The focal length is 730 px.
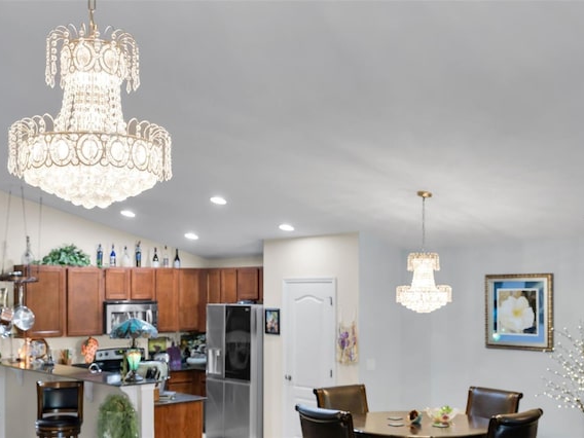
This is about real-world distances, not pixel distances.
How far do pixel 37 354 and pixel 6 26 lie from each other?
16.3 ft

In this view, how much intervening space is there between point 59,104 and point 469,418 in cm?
401

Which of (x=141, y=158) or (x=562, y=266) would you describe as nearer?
(x=141, y=158)

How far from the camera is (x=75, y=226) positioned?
8.98m

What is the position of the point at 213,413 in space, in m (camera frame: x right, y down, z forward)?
(-0.96, 2.39, 8.90)

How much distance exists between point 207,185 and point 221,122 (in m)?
1.67

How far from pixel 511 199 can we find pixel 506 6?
2962 millimetres

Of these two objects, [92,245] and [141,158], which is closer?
[141,158]

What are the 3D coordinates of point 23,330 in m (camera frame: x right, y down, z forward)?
(-2.91, 1.21, 7.86)

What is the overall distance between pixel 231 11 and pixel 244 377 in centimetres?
581

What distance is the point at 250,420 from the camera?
8437mm

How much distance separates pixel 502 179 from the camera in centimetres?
533

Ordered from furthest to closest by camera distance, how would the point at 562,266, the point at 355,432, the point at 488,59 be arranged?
the point at 562,266, the point at 355,432, the point at 488,59

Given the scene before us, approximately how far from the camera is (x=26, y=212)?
858cm

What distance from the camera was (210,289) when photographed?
968cm

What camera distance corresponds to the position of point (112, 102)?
2.62m

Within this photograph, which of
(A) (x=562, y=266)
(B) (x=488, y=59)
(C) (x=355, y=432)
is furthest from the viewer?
(A) (x=562, y=266)

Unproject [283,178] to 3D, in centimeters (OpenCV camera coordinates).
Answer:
(-7, -34, 612)

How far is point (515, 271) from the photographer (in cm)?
720

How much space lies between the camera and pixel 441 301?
232 inches

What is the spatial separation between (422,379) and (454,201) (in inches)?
105

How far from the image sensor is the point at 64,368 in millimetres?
7266

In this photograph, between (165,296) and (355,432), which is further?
(165,296)
